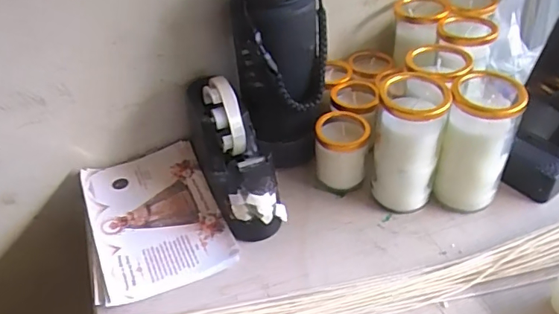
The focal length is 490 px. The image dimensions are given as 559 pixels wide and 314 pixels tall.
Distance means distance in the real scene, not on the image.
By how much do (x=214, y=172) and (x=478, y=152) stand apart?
0.284 metres

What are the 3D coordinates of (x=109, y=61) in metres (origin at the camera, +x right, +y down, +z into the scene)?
(-0.199, -0.112, 0.569)

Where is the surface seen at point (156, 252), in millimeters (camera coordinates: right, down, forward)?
(-132, 103, 522)

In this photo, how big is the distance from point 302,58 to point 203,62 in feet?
0.438

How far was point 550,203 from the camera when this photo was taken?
55.2cm

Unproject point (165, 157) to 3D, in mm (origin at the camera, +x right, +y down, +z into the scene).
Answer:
(-152, 0, 647)

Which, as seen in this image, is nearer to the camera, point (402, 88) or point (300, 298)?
point (300, 298)

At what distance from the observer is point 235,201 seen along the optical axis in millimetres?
492

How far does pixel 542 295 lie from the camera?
0.463 m

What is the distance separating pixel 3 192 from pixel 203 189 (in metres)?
0.255

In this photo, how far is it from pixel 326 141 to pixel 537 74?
29.5cm

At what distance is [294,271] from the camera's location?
49.2 cm

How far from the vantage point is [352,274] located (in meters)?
0.491

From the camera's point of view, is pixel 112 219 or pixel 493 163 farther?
pixel 112 219

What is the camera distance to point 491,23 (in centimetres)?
62.3

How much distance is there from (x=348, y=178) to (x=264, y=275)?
0.156 m

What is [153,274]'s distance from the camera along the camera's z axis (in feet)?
1.636

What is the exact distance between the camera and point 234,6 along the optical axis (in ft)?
1.833

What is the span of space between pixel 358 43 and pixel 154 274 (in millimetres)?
421

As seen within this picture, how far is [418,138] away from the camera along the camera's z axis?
487 millimetres
